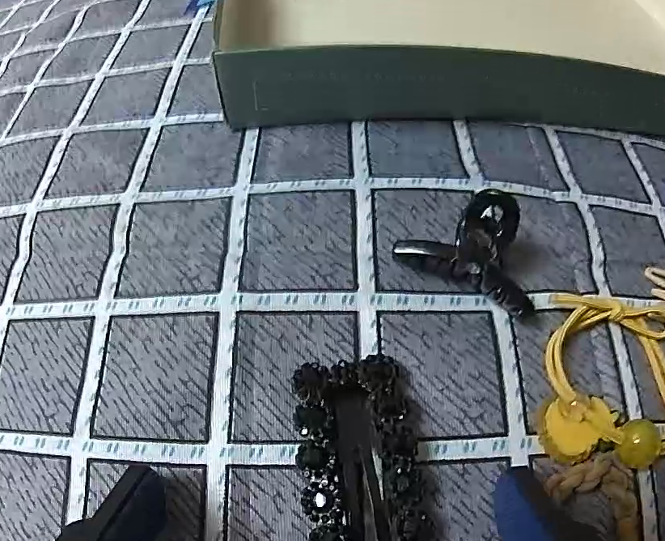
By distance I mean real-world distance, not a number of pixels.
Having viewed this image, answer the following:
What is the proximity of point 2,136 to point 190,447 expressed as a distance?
0.171 m

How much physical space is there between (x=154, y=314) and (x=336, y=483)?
2.76 inches

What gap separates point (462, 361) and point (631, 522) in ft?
0.216

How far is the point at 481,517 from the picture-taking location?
0.108 metres

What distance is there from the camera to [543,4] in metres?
0.248

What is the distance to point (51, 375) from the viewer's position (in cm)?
12.7

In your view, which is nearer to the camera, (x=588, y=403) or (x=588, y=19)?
(x=588, y=403)

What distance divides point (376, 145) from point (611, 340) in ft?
0.336

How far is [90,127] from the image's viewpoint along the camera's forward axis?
0.184m

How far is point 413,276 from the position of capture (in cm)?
14.5

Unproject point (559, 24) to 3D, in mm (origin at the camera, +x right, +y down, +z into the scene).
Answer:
(124, -141, 235)

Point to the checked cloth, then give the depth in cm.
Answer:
(15,238), 15.4 cm

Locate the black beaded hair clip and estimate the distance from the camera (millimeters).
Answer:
[371,513], 108 millimeters

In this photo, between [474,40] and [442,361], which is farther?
[474,40]

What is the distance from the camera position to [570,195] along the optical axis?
0.541 ft

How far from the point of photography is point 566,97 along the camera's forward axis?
17.3 cm

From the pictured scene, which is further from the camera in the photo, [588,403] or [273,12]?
[273,12]

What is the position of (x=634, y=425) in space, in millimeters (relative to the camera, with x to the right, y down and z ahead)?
(80, 38, 110)

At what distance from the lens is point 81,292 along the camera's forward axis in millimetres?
142
